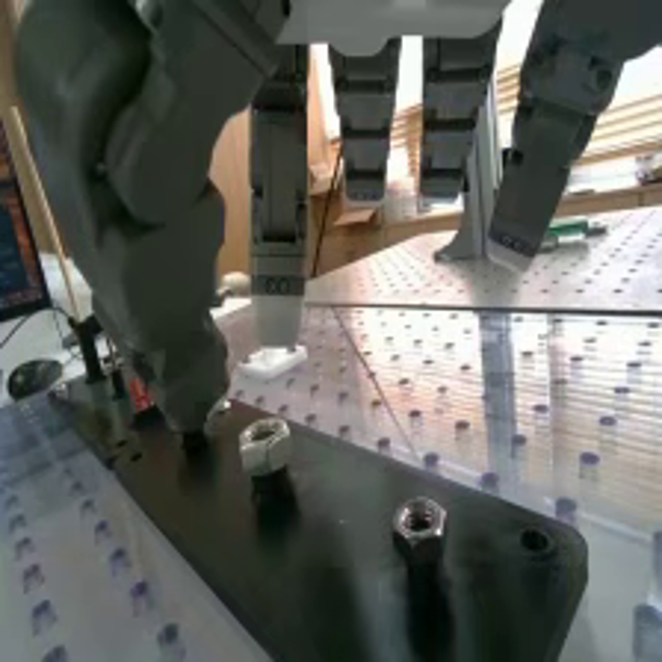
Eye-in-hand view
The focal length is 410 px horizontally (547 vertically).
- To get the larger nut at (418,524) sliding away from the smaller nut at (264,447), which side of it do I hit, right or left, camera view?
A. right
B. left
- B. left
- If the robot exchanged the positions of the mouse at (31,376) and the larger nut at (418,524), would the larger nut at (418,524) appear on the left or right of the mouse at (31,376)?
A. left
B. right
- A. left
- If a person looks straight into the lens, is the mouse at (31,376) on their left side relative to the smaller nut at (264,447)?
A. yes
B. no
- B. no
